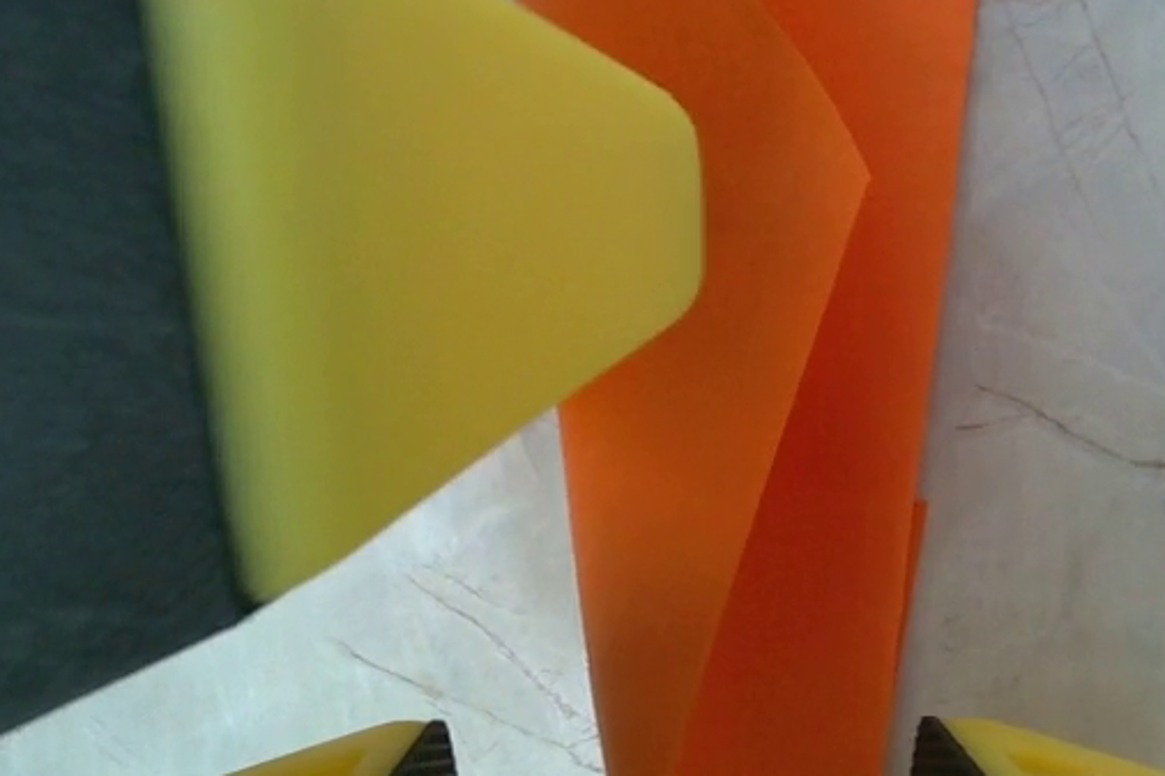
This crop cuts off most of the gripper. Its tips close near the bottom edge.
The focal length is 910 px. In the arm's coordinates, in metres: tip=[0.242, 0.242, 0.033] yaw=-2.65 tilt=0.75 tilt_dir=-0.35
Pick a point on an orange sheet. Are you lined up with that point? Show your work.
Orange sheet: pixel (742, 461)
Where the gripper would land if lowered vertically: (776, 720)
Gap right in the image: about -0.004 m
Gap up in the image: about 0.031 m
Image right, in the arm's axes = (cos(yaw), sin(yaw)) = (cos(-2.65), sin(-2.65)) = (-0.882, -0.472)
Image up, in the arm's axes = (-sin(yaw), cos(yaw)) = (0.472, -0.882)
Move = gap right * image right + gap up * image up = -0.004 * (-0.882, -0.472) + 0.031 * (0.472, -0.882) = (0.018, -0.025) m
Target = tip + move = (0.242, 0.242) + (0.018, -0.025) = (0.260, 0.217) m
Distance to move = sqrt(0.018^2 + (-0.025)^2) = 0.031 m
Lined up (within 0.02 m)? 0.031 >= 0.02, so no
